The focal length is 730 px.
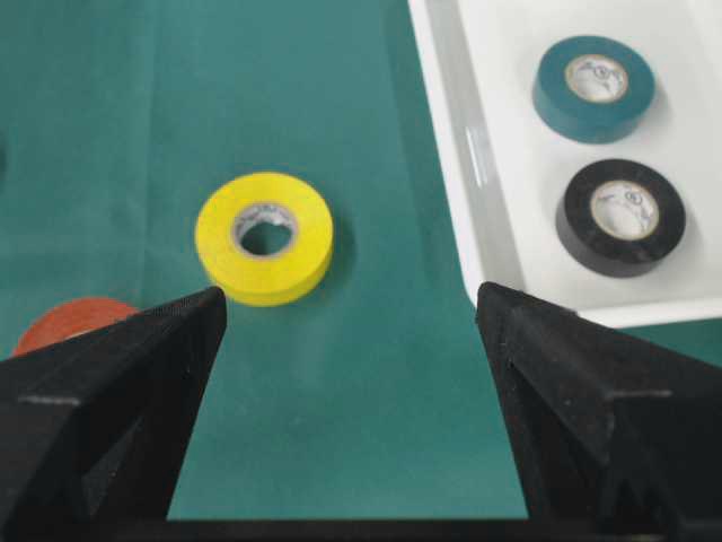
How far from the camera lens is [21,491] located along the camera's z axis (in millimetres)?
79

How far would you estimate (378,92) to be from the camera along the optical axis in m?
0.453

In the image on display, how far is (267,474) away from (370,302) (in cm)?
10.4

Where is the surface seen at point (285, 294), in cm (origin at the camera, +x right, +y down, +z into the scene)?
(-3.7, 0.6, 38.2)

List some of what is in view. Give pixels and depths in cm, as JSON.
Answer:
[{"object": "yellow roll", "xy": [265, 237], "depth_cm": 40.8}]

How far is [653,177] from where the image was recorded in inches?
15.76

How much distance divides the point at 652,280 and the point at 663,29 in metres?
0.188

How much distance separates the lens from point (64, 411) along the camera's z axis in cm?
8.8

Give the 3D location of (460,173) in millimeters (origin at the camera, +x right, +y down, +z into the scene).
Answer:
(54, -57, 381)

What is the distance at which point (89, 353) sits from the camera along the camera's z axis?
10.7cm

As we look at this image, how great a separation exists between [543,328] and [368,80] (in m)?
0.365

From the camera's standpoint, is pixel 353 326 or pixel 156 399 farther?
pixel 353 326

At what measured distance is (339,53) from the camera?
0.466 meters

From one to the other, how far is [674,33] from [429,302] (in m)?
0.257

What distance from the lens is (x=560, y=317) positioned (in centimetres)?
12.4

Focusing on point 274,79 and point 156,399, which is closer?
point 156,399

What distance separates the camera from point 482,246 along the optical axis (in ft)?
1.246

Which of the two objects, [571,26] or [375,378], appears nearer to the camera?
[375,378]
